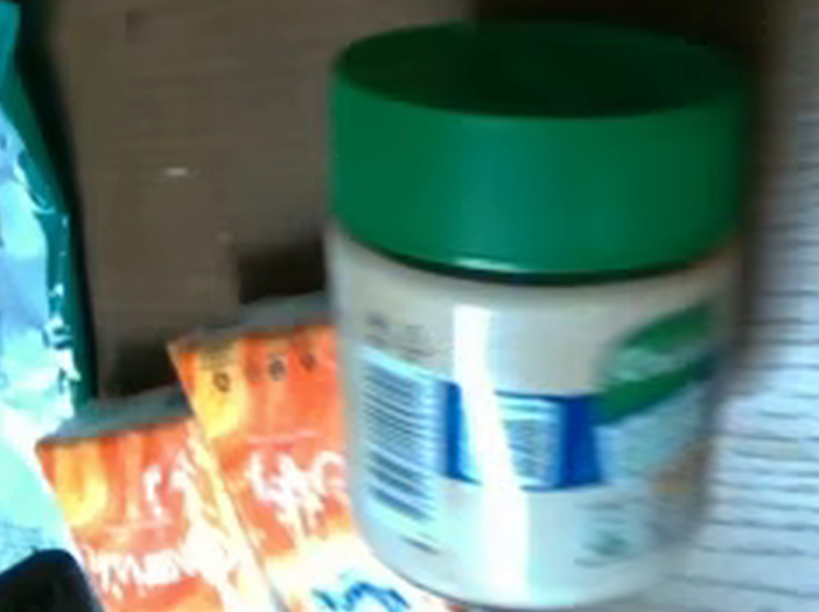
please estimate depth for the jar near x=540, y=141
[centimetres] ~15.4 centimetres
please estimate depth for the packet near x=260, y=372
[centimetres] ~22.7 centimetres
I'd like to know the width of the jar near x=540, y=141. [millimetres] ~61 millimetres
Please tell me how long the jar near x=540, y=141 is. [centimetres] ~9.3 centimetres
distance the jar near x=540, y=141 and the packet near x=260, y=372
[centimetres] ~10.1 centimetres
